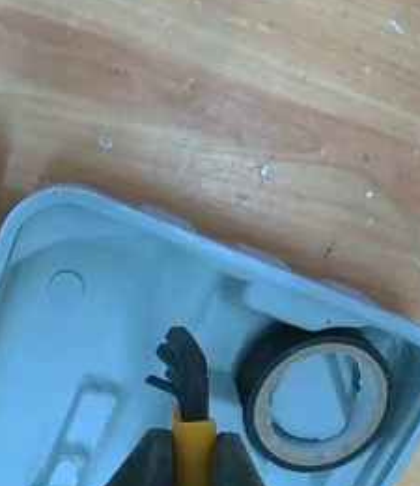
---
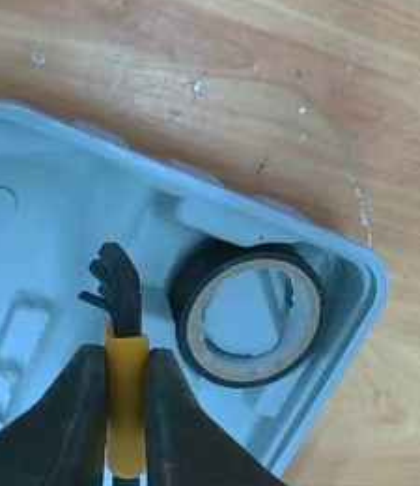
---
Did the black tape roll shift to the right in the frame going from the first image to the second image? no
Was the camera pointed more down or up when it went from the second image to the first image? up
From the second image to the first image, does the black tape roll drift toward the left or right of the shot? right
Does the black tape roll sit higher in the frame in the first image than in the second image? no
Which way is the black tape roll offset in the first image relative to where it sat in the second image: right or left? right
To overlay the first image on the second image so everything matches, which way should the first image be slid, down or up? up
